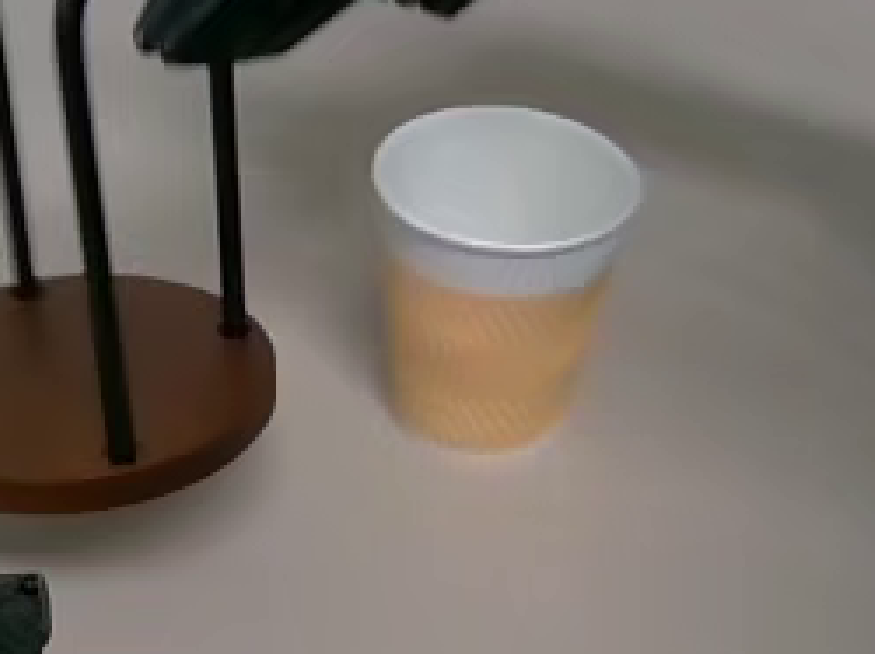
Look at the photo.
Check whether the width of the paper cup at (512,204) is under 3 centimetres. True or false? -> false
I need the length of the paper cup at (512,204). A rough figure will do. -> 10 centimetres
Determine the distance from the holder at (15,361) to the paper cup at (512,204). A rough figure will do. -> 15 centimetres
